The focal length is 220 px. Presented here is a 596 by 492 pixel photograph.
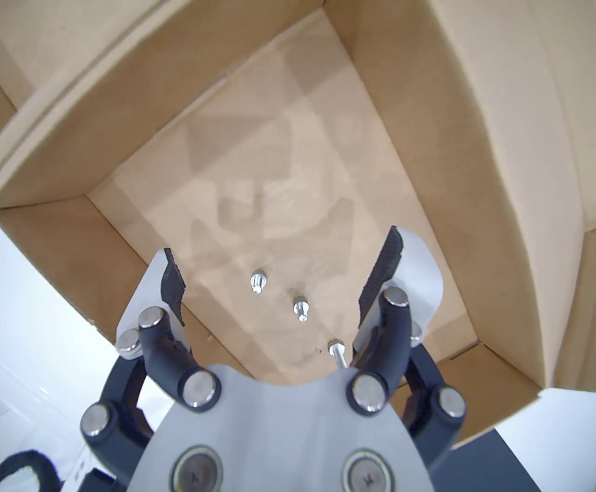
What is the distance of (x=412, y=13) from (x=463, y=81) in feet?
0.125

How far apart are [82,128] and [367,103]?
0.162m

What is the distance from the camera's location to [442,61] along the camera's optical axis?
0.093 m

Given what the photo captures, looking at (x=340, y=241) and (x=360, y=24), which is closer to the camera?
(x=360, y=24)

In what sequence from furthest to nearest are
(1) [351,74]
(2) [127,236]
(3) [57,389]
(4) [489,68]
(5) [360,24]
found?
(3) [57,389], (2) [127,236], (1) [351,74], (5) [360,24], (4) [489,68]

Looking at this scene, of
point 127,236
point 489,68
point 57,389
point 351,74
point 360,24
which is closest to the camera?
point 489,68

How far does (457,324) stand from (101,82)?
29.8 centimetres

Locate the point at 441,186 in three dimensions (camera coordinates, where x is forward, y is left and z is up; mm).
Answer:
(139, -98, 33)

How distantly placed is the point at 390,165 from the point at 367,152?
20 millimetres

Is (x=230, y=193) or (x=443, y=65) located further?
(x=230, y=193)

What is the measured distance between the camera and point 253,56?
137 millimetres

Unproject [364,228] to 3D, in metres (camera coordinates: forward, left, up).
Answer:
(0.172, -0.059, 0.007)

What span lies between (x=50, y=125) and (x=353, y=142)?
16.0 centimetres

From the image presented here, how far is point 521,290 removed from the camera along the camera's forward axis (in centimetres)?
12.7

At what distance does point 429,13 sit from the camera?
0.274 feet

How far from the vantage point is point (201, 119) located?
0.147 m

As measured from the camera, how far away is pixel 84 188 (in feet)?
0.482

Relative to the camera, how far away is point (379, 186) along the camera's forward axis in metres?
0.163

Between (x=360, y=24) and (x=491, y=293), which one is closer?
(x=360, y=24)

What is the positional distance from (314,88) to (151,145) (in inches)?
4.54

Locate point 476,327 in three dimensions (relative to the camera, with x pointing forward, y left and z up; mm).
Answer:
(197, -176, -83)

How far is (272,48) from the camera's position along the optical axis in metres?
0.137

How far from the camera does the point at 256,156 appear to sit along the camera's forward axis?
0.510ft
